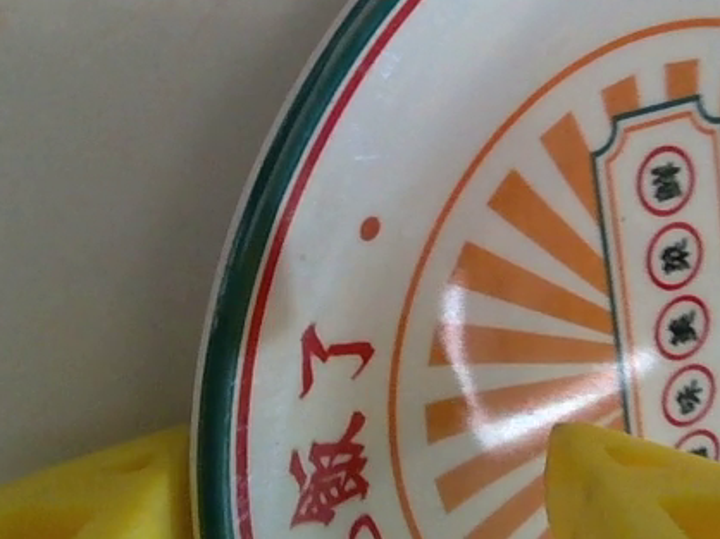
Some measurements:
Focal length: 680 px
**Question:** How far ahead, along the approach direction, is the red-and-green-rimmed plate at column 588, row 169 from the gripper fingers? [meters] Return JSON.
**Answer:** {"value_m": 0.03}

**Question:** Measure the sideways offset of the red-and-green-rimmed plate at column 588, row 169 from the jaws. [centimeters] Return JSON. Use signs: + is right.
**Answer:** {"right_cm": 3}

